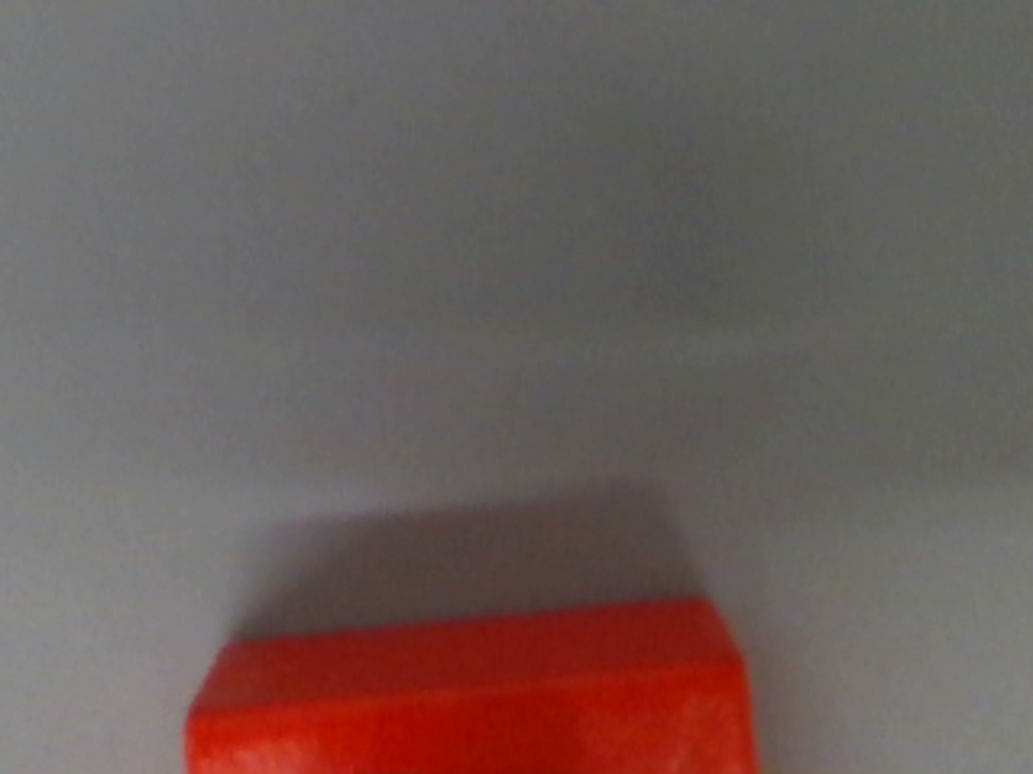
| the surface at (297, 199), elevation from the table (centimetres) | 0.0 |
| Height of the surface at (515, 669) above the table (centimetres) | 1.5 |
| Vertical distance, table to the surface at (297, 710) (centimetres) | 2.0 |
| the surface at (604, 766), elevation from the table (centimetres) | 2.0 |
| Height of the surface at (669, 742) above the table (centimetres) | 2.0 |
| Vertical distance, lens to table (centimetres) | 17.0 |
